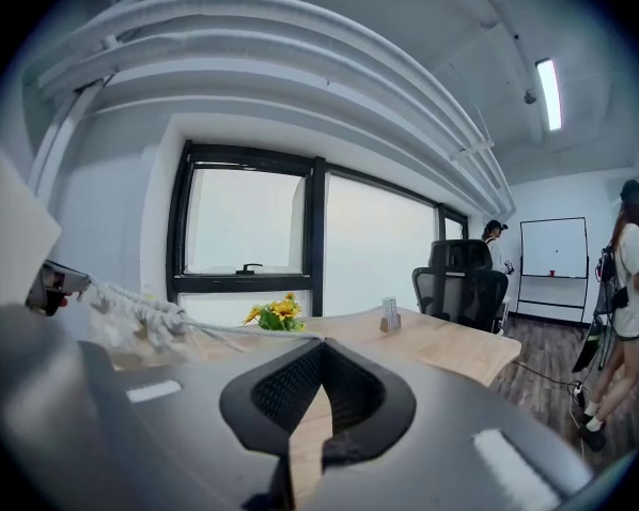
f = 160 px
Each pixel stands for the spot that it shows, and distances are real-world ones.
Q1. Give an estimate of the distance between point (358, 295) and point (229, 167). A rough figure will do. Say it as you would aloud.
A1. fifty-one inches

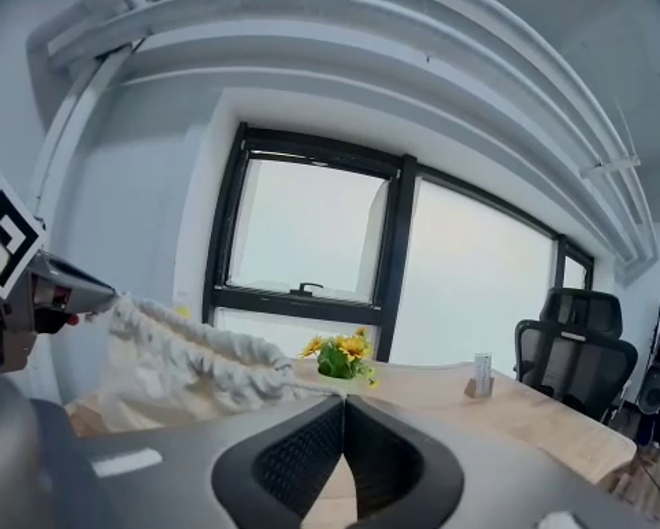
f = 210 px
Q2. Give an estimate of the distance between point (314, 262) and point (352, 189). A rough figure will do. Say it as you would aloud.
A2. seventeen inches

